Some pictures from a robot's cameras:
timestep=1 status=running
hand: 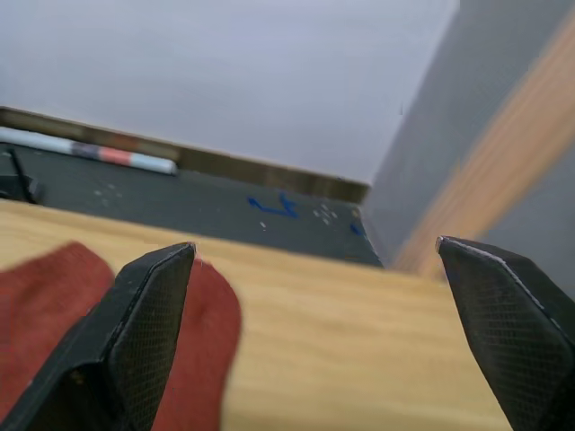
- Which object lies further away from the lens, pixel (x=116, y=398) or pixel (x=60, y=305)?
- Pixel (x=60, y=305).
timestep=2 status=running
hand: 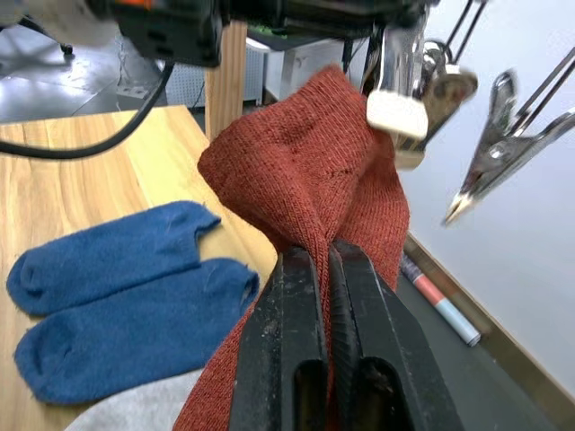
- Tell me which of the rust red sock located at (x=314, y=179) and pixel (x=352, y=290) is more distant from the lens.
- The rust red sock located at (x=314, y=179).
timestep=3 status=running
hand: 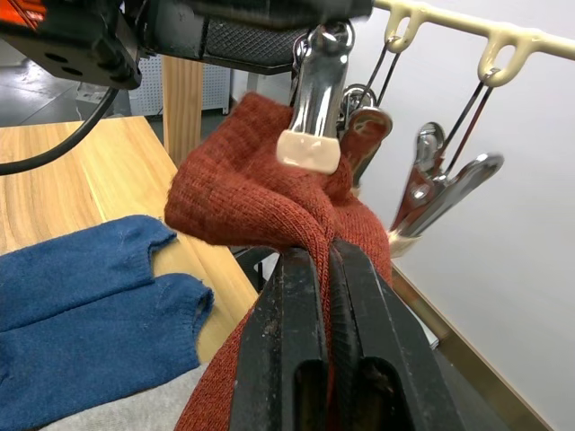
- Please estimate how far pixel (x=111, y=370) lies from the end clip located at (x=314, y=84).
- 24.9 cm.
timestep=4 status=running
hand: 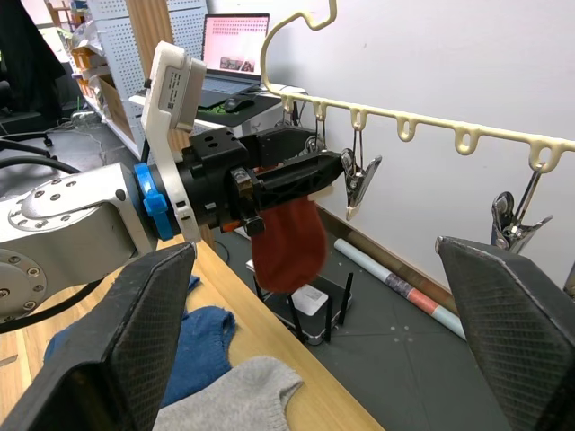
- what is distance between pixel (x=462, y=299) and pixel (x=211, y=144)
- 17.4 cm.
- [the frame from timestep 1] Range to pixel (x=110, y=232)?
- 25.7 cm.
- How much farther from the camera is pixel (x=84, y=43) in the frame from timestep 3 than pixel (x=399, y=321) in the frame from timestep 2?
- 3.5 cm.
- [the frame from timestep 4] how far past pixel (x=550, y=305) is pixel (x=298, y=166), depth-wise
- 16.8 cm.
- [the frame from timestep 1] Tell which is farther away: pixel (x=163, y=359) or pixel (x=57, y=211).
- Pixel (x=57, y=211).
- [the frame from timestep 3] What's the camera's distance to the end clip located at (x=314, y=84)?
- 11.4 cm.
